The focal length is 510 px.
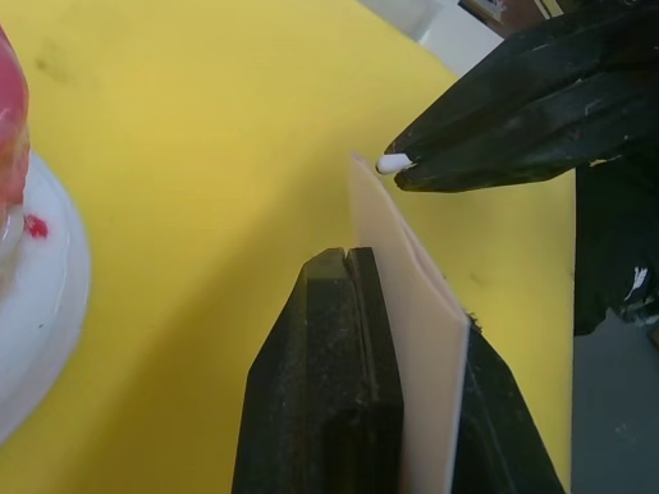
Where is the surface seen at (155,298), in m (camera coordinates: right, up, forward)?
(-0.052, -0.015, 0.149)

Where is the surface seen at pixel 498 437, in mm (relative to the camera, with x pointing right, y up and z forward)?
(19, -21, 57)

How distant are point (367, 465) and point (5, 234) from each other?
0.09 metres

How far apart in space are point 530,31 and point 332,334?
0.290 ft

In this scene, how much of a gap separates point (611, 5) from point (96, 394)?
156 mm

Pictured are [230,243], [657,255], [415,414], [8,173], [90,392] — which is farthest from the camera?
[657,255]

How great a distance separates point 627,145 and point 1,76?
0.13 metres

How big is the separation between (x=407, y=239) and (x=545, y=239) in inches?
9.18

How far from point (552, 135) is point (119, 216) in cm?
12.6

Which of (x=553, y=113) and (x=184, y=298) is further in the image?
(x=184, y=298)

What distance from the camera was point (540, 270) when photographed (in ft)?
0.85

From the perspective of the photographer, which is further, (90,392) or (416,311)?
(90,392)

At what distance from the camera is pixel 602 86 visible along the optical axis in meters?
0.11

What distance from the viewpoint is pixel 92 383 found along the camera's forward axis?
128mm

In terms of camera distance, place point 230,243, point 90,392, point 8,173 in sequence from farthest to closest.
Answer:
point 230,243 → point 90,392 → point 8,173

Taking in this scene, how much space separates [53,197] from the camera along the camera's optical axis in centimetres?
13.2

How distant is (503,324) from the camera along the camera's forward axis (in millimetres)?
219

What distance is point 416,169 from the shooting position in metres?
0.10

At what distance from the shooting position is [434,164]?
10.4cm

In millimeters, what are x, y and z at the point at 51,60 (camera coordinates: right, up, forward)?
(-107, 72, 188)

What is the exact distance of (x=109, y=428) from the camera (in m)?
0.12

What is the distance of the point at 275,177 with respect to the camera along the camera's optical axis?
206 mm

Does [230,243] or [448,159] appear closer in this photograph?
[448,159]
